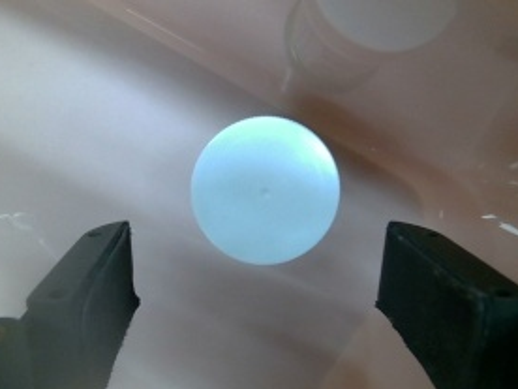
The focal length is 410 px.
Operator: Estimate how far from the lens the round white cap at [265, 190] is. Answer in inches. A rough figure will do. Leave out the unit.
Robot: 4
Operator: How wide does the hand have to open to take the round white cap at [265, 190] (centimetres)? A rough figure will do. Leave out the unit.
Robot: 4
